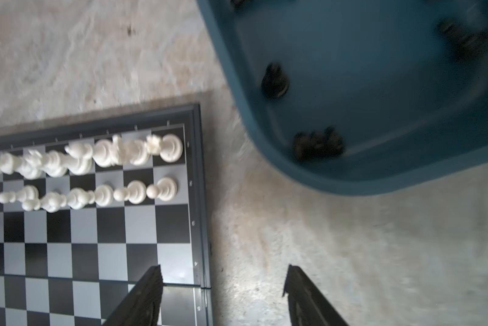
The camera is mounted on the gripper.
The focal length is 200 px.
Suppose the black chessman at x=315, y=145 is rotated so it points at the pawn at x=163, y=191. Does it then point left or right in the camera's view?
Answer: Left.
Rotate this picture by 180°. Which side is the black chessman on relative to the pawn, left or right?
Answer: Left.
